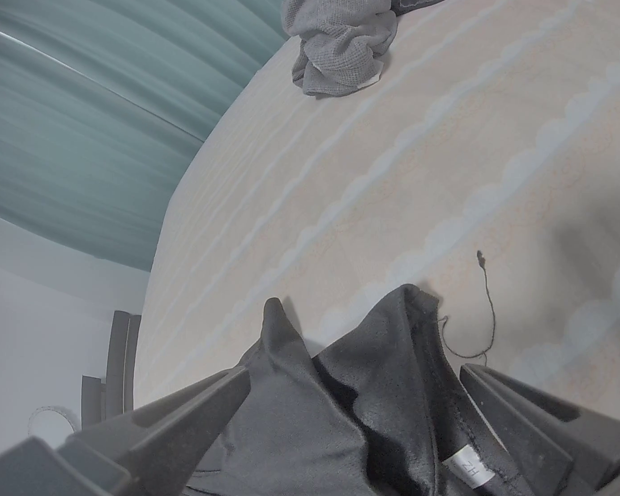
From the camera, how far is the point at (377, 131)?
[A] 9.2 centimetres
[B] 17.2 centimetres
[B] 17.2 centimetres
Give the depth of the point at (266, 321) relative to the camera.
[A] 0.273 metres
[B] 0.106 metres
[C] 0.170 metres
[C] 0.170 metres
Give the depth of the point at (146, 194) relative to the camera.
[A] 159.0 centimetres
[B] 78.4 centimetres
[A] 159.0 centimetres
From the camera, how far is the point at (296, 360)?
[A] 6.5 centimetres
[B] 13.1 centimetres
[B] 13.1 centimetres
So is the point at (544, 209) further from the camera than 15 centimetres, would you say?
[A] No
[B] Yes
[A] No
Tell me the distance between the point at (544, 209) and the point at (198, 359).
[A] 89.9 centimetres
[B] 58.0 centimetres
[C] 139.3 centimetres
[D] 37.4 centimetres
[D] 37.4 centimetres
